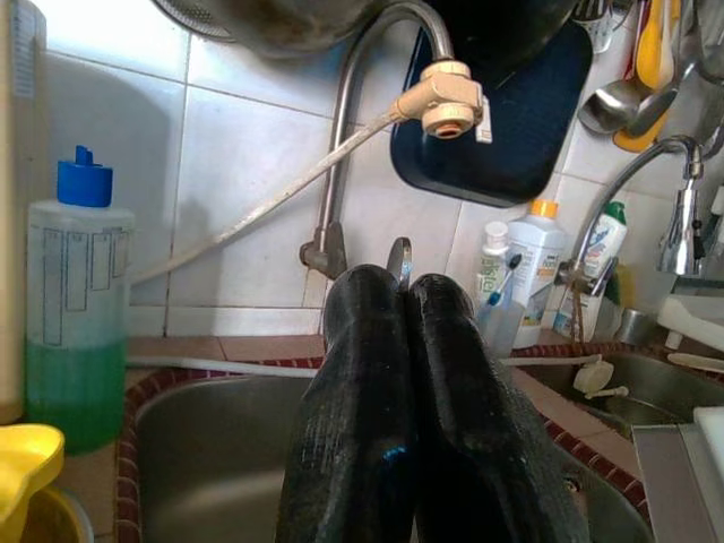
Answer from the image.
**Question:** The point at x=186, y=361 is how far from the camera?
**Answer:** It's roughly 44.9cm from the lens.

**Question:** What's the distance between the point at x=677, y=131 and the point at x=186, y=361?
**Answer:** About 86.9cm.

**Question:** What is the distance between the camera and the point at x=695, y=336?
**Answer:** Maybe 79.8cm.

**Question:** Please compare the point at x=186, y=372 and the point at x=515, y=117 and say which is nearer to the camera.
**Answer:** It's the point at x=186, y=372.

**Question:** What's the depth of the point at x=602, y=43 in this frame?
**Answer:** Around 63.2cm.

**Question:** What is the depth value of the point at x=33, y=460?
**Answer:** Somewhere near 23.5cm.

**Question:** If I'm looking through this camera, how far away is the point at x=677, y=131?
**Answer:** 78.7cm.

